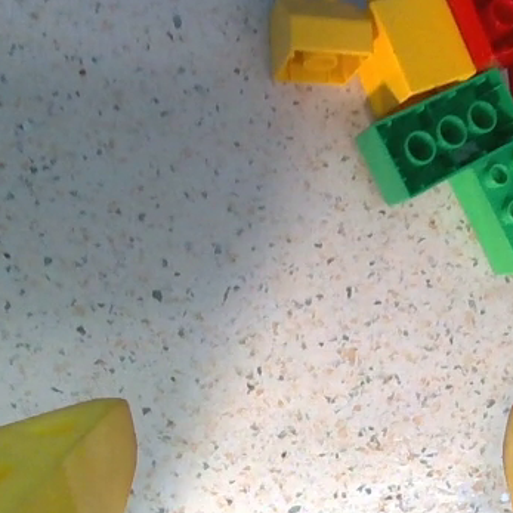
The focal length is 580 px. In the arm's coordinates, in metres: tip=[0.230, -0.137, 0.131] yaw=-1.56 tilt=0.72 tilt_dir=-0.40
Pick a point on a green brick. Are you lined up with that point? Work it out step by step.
Green brick: at (444, 133)
Where the gripper would land, going straight down: (209, 371)
Error right in the picture ≈ 0.089 m
Error up in the picture ≈ 0.093 m
Picture right, in the arm's axes = (cos(yaw), sin(yaw)) = (cos(-1.56), sin(-1.56)) = (0.011, -1.000)
Picture up, in the arm's axes = (-sin(yaw), cos(yaw)) = (1.000, 0.011)
Move = error right × picture right + error up × picture up = 0.089 × (0.011, -1.000) + 0.093 × (1.000, 0.011) = (0.094, -0.088) m
New position = tip + move = (0.230, -0.137) + (0.094, -0.088) = (0.324, -0.225) m
Distance to move = √(0.094² + (-0.088)²) = 0.129 m
Lined up (within 0.02 m)? 0.129 ≥ 0.02, so no
